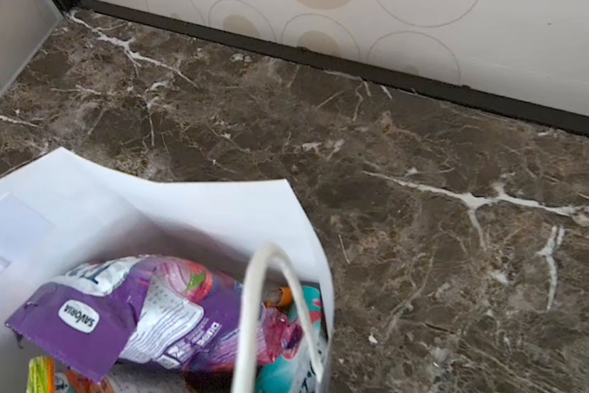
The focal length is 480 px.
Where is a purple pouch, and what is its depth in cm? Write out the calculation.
Location: (150, 309)
Opposite edges: (119, 259), (128, 361)
Span in the image = sqrt((128 - 119)^2 + (361 - 259)^2) = 102 px
Real span ≈ 4.8 cm
Distance from the camera = focal length * real span / span in the image = 480 * 4.8 / 102 = 22.6 cm
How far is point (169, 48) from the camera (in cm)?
63.6
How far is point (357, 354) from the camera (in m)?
0.395
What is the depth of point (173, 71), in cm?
61.3
